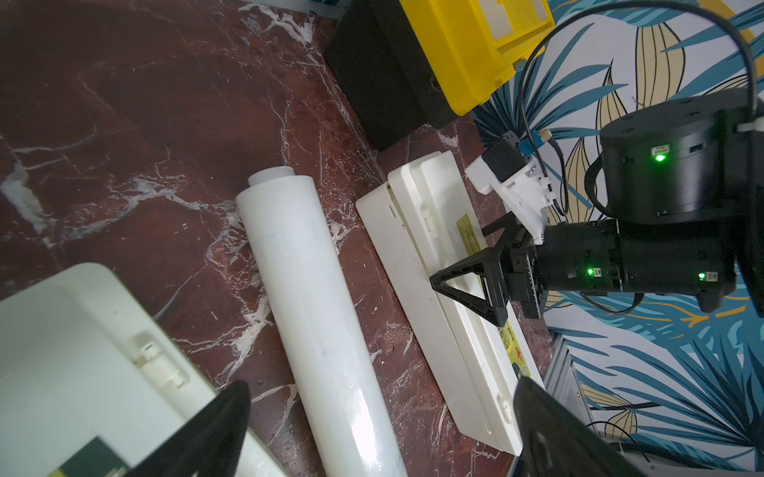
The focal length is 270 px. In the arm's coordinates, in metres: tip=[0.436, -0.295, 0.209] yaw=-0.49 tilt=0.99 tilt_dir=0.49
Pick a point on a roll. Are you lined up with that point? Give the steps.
Roll: at (315, 309)
Going straight down, the gripper lands at: (242, 351)
Error right in the picture ~ 0.035 m
Error up in the picture ~ 0.031 m
Picture right, in the arm's axes = (cos(yaw), sin(yaw)) = (cos(-0.49), sin(-0.49)) = (0.882, -0.471)
Picture up, in the arm's axes = (-sin(yaw), cos(yaw)) = (0.471, 0.882)
Move = error right * picture right + error up * picture up = 0.035 * (0.882, -0.471) + 0.031 * (0.471, 0.882) = (0.045, 0.011) m
Goal = tip + move = (0.436, -0.295) + (0.045, 0.011) = (0.481, -0.284) m
Distance to move = sqrt(0.045**2 + 0.011**2) = 0.046 m
Lined up (within 0.02 m)? 0.046 >= 0.02, so no
